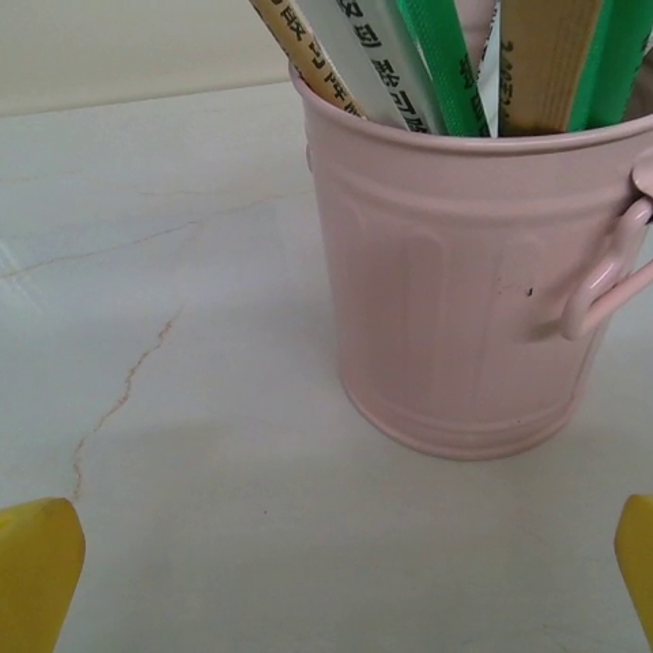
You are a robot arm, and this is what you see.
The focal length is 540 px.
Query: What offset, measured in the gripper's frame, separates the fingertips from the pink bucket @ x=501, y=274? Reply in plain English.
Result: That's 0.034 metres right, 0.032 metres up and 0.041 metres forward.
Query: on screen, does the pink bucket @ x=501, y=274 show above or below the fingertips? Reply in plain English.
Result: The pink bucket @ x=501, y=274 appears above the fingertips in the camera image.
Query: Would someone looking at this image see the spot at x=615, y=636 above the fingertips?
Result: No.
